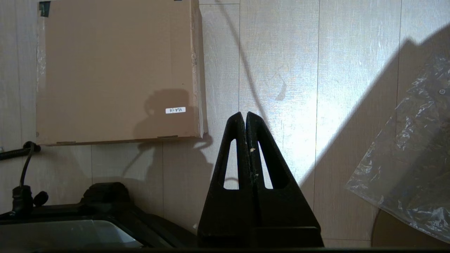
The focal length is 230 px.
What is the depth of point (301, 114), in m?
0.662
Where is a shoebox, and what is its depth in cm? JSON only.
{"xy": [116, 70], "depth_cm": 49.7}
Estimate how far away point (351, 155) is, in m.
0.638
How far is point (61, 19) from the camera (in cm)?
50.5
